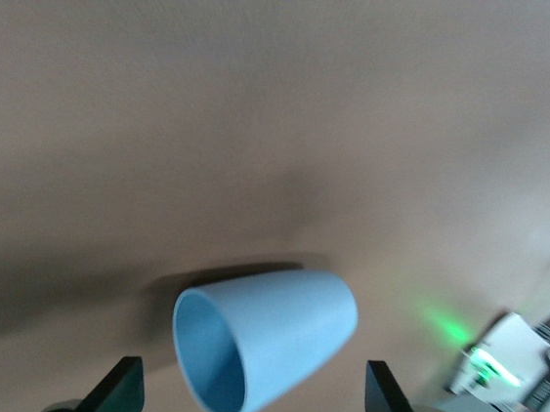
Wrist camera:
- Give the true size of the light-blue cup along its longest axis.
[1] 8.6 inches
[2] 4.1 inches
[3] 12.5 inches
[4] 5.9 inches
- [2] 4.1 inches
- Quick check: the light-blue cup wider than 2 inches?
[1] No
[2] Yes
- [2] Yes
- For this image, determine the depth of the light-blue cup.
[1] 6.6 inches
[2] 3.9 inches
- [1] 6.6 inches
